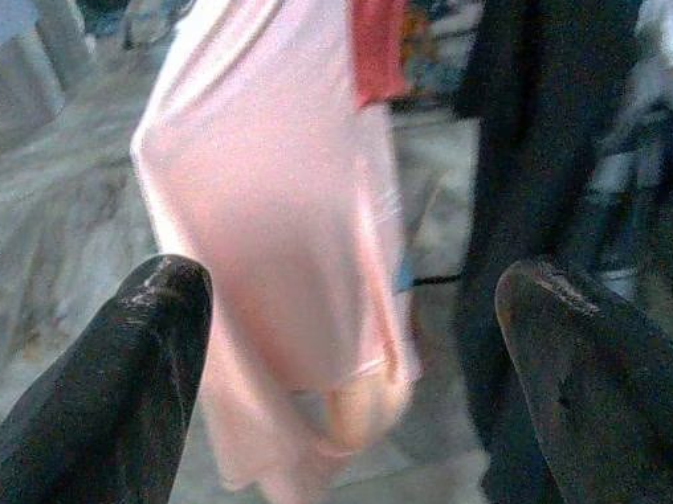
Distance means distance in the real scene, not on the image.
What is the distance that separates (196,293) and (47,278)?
1283mm

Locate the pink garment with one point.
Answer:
[278, 200]

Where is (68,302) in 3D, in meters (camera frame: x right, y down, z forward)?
(-0.571, 0.107, 1.132)

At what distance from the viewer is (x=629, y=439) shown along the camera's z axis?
0.065 metres

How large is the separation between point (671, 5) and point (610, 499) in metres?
0.392

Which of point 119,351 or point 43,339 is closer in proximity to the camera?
point 119,351

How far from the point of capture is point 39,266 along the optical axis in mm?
1237

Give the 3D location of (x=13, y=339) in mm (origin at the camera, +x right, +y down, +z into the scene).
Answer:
(-655, 178, 1074)

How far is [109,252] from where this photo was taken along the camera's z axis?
123.8cm

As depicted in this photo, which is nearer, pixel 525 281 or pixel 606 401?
pixel 606 401

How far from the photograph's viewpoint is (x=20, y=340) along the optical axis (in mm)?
1069

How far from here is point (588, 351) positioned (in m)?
0.073

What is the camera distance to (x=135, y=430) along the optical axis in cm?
6.4

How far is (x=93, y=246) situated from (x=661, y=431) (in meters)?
1.349

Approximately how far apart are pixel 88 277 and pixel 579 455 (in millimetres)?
1257

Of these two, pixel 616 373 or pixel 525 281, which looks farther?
pixel 525 281

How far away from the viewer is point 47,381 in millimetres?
63

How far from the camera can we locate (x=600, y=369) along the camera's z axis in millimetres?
70
